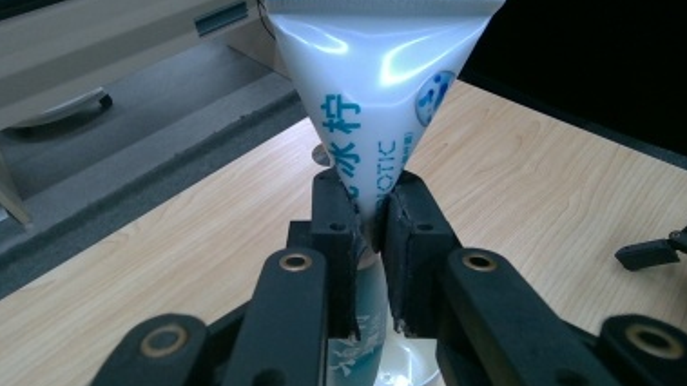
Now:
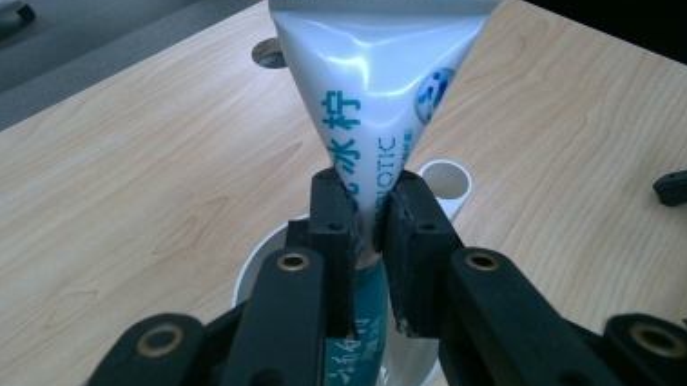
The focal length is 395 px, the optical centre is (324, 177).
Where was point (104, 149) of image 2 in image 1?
[212, 230]
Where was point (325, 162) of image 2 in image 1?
hidden
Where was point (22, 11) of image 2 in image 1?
[103, 100]
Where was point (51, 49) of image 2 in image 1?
[125, 130]
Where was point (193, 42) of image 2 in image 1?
[268, 146]
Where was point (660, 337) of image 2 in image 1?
on the gripper
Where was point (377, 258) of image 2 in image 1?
moved
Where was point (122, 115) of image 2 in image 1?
[222, 204]
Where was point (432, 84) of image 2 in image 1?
moved
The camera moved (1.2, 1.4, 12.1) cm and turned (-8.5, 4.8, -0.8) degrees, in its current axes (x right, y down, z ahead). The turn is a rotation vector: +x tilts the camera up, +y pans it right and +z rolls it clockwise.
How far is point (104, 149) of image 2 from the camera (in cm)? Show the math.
In image 1: (212, 230)
Lens distortion: small
Corrected for the turn = (212, 230) rotated by (8.5, -4.8, 0.8) degrees = (176, 170)
Disparity in x = 176 − 104 = 72 px
Pixels from centre = 176 − 324 = -148 px
Depth = (focal length × move right − pixels from centre × move ahead) / disparity = (395 × 1.2 − (-148) × 12.1) / 72 = (474 − (-1790.8)) / 72 = 2264.8 / 72 = 31.5 cm
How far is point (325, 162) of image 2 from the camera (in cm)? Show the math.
In image 1: hidden, so can't triangulate
Estimated depth ≈ 29.9 cm
